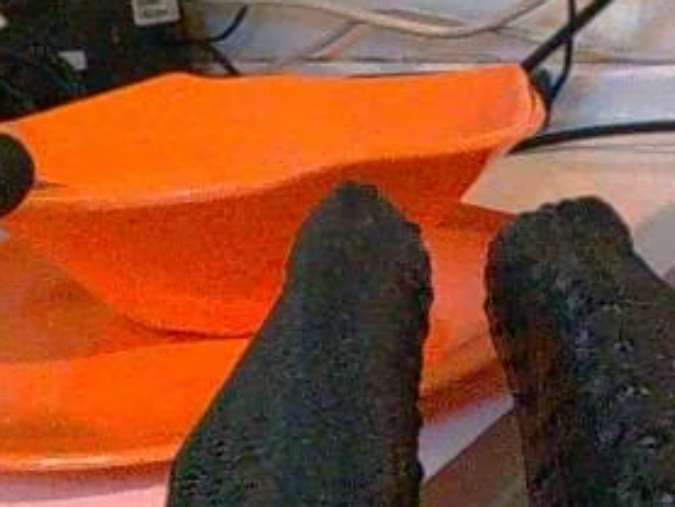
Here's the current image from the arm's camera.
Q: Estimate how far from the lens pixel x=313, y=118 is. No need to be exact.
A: Approximately 15 inches.
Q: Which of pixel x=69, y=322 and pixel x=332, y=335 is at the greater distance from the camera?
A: Pixel x=69, y=322.
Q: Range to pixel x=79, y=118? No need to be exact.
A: Approximately 15 inches.
